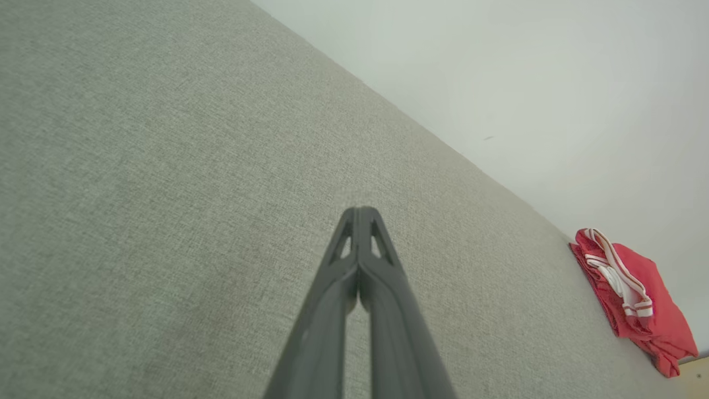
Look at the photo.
The depth gap between the spot at (38,374) and the farther spot at (140,183) is 4.9 centimetres.
The distance separating the spot at (392,167) and the spot at (140,183) is roughly 20.0 centimetres.
Of the spot at (678,284) and the spot at (503,387), the one sitting further away is the spot at (678,284).
The estimated depth of the spot at (215,102) from the camera is 21.8 centimetres.
The camera's distance to the spot at (392,167) comes out to 29.8 centimetres.
The camera is separated from the spot at (549,336) by 29.8 centimetres.
